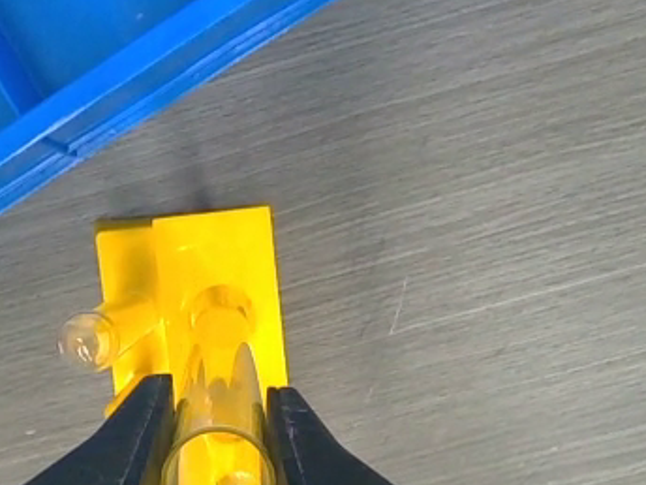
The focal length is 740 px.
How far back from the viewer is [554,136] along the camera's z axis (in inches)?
13.43

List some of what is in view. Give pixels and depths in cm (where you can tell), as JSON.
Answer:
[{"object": "yellow holed rack", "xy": [171, 247], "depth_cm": 23.4}, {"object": "blue divided bin", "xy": [61, 145]}, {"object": "glass tube", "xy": [220, 474]}]

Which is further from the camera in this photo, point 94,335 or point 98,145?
point 98,145

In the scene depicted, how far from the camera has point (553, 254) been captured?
0.341 metres

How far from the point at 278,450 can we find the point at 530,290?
0.252 metres

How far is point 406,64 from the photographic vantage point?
1.098 feet

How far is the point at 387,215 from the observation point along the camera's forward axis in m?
0.334

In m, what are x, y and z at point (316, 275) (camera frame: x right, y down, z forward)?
(-0.003, 0.015, 0.332)

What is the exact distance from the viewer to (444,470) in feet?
1.107

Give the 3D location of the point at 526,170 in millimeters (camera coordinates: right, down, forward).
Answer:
(88, -31, 340)

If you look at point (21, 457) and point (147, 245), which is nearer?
point (147, 245)

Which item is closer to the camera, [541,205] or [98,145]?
[98,145]

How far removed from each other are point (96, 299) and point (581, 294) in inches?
8.55

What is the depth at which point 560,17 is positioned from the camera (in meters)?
0.341

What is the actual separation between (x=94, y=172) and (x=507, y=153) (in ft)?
0.598

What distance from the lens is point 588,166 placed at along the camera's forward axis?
0.343 metres

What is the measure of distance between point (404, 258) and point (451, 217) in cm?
2.7

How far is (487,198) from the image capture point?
1.111 ft
